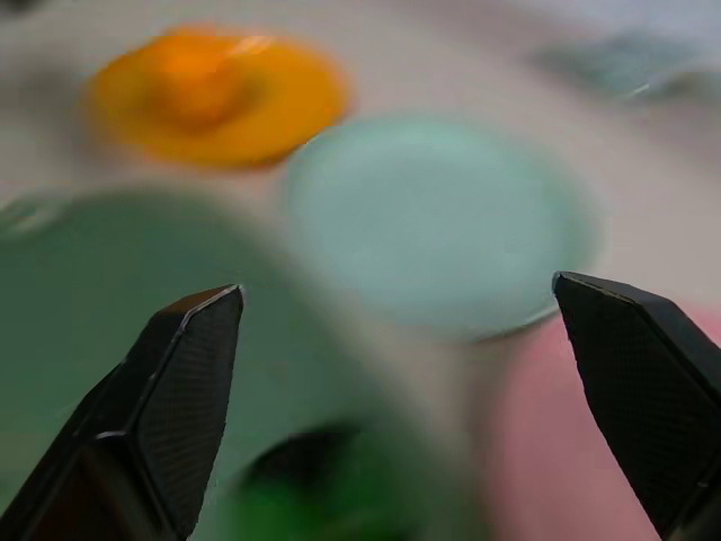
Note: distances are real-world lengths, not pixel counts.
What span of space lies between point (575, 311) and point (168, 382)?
0.259 ft

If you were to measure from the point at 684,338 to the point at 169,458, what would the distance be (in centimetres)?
7.7

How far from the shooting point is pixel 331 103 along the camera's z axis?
0.37 meters

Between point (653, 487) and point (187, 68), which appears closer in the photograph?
point (653, 487)

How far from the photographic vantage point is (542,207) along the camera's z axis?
30.3cm

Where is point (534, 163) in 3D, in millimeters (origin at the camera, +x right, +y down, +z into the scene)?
(128, -75, 320)

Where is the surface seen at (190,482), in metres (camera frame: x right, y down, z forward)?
(-0.026, 0.034, 0.070)

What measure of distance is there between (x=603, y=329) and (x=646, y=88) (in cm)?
50.8

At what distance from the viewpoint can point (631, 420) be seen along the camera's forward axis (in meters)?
0.07

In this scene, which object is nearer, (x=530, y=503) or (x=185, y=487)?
(x=185, y=487)

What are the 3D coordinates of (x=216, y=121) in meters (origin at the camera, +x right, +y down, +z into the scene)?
(-0.109, -0.116, 0.351)

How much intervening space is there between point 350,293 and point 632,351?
18.2 centimetres

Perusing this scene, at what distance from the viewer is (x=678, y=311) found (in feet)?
0.23

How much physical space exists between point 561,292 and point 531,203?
229 millimetres

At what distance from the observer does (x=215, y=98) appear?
1.098ft

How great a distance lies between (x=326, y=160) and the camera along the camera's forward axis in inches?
12.78

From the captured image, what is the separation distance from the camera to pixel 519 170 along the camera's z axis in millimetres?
325

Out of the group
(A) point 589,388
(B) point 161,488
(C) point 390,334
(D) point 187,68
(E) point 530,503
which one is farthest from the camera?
(D) point 187,68

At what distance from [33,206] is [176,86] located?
126mm

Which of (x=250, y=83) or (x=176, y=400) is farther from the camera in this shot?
(x=250, y=83)

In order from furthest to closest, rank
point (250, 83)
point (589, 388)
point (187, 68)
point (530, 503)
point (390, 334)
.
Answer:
point (250, 83)
point (187, 68)
point (390, 334)
point (530, 503)
point (589, 388)

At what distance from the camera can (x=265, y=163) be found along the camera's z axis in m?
0.33

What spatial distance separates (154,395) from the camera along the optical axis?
61 millimetres
